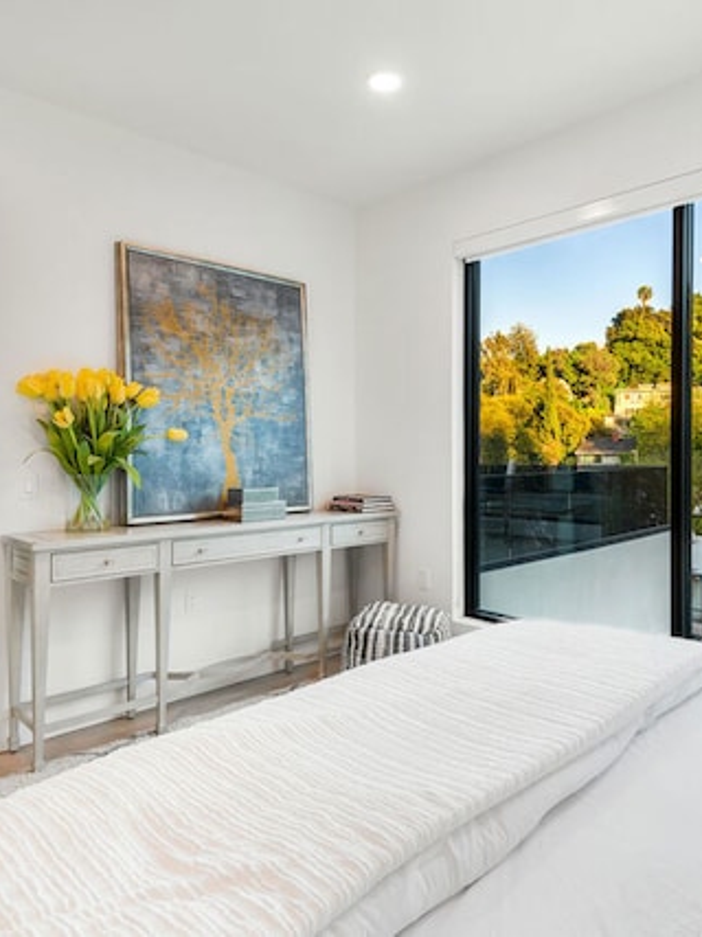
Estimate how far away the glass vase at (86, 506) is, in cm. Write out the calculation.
Opposite edges: (88, 474), (88, 531)
Physical size ≈ 24.9 cm
Apparent size = 531 − 474 = 57 px
Focal length ≈ 690 px
Depth = focal length × physical size / apparent size = 690 × 24.9 / 57 = 301.4 cm
